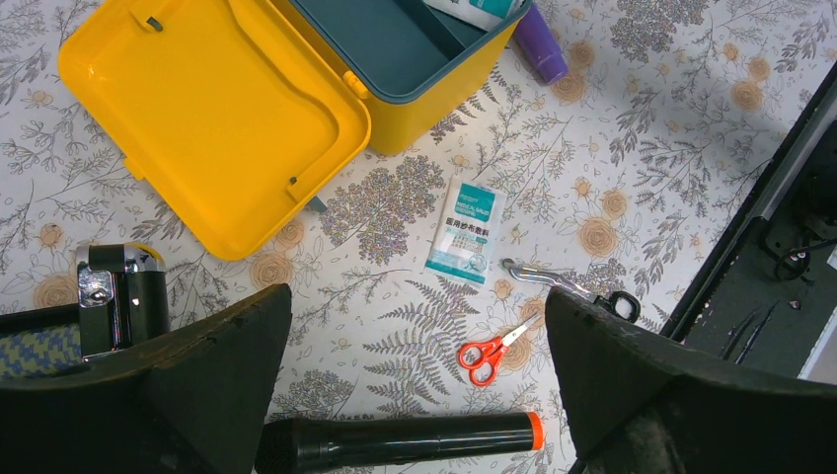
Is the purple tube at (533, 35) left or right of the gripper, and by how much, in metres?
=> Right 0.119 m
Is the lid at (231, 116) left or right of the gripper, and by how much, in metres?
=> Left 0.148 m
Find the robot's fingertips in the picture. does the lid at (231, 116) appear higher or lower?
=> Higher
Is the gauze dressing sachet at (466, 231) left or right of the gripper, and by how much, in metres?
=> Right 0.047 m
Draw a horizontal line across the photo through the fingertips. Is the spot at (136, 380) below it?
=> Yes
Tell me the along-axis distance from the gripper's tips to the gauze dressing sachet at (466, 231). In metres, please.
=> 0.196 m
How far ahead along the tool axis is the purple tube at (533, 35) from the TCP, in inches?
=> 14.4 in
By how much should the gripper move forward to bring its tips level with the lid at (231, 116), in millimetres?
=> 209 mm
